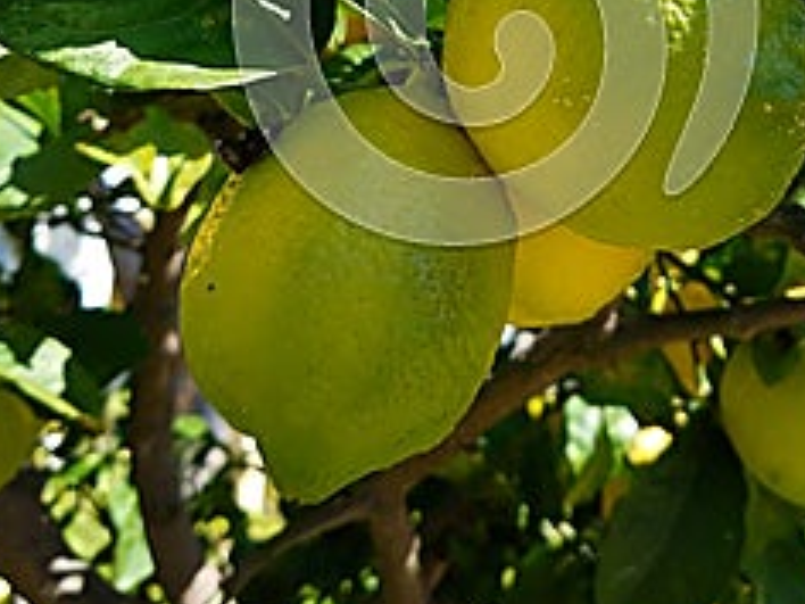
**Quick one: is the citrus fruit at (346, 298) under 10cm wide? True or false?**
True

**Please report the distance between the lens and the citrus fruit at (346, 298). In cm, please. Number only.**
49.1

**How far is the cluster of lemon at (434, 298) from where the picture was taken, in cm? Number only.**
49.9

